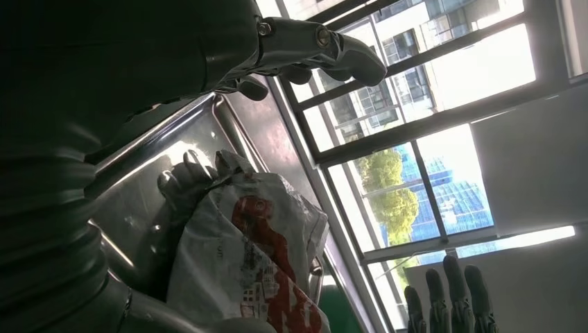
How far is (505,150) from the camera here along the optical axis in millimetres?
2032

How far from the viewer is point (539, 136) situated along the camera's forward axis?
1960mm

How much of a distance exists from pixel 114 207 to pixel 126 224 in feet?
0.048

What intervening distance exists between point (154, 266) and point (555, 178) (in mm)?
2543

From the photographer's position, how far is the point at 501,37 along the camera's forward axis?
6.539ft

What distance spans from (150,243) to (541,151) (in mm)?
2482

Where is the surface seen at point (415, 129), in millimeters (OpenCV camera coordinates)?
(909, -261, 2241)

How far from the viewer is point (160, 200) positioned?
24.3cm

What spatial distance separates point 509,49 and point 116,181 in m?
2.498

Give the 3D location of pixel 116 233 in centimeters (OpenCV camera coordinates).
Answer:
(-11.8, 4.6, 19.7)

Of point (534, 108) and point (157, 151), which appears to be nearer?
point (157, 151)

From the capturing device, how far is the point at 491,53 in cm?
202.9

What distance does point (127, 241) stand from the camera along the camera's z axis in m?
0.202

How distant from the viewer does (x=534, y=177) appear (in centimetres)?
201.1

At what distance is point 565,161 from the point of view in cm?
193.8

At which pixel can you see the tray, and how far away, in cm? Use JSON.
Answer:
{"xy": [159, 153], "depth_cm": 25.3}

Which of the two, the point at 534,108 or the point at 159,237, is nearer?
the point at 159,237

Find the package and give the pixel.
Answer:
[250,257]
